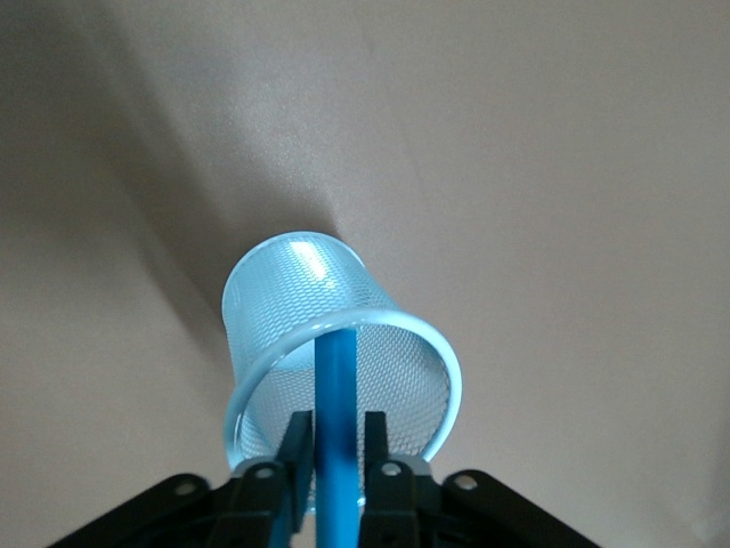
the blue cup seen at 280,291 further than 0.31 m from cam
Reply YES or NO. NO
what is distance of the spot at pixel 562,196 to the camera
[meters] A rough figure will do. Just the number. 0.28
Distance from the spot at pixel 139,85 to the blue cup seen at 280,291? [meters] A rough figure will do. Just the number. 0.11
What's the range from the camera to the sky-blue marker seen at 337,383? [meters] A rough figure will do. Just the number. 0.15
what is distance of the spot at pixel 388,470 to the camera
[meters] A rough figure will do. Just the number. 0.12
The spot at pixel 139,85 — depth? [meters] A rough figure will do. Just the number. 0.18
Give the depth of the spot at pixel 678,434 relative to the camera. [meters] A rough figure will do. Just the number. 0.43
Could you estimate how far the spot at pixel 512,428 is from the camera? [meters] A rough figure will do. Just the number. 0.34
